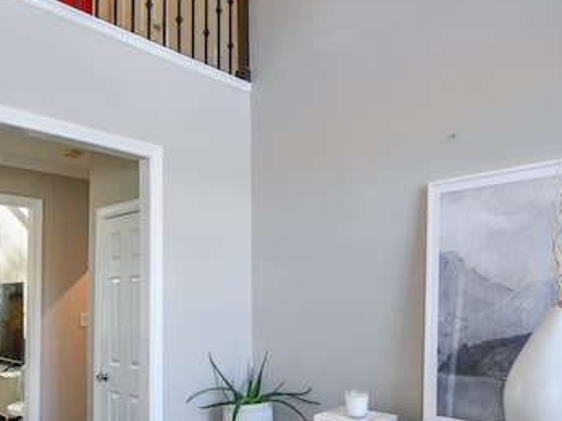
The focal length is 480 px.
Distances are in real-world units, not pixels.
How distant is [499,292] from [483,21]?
4.26 ft

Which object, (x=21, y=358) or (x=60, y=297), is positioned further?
(x=21, y=358)

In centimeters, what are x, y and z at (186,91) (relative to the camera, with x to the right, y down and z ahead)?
(-57, -72, 303)

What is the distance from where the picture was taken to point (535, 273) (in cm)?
199

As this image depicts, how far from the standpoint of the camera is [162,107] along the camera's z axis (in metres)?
2.88

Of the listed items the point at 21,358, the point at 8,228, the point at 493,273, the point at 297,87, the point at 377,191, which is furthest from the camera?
the point at 8,228

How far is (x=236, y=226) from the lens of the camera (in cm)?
317

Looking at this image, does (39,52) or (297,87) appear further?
(297,87)

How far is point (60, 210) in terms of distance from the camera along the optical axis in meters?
4.55

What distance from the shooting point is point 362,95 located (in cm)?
279

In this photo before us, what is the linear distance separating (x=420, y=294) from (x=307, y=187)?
0.97 m

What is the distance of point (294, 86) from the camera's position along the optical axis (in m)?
3.16

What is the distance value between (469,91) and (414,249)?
82cm

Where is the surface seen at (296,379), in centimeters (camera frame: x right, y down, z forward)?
(10, 103, 287)

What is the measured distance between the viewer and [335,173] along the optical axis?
286cm

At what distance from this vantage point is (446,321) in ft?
7.26

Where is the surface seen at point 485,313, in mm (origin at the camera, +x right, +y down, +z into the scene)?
(914, 463, 2094)

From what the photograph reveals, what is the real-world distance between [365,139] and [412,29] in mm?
615

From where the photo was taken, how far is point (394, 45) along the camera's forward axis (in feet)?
8.80

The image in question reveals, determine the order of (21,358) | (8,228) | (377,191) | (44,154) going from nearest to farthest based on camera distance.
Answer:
(377,191)
(44,154)
(21,358)
(8,228)

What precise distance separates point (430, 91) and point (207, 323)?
71.7 inches

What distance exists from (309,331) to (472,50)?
1748 millimetres

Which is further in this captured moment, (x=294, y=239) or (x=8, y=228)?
(x=8, y=228)
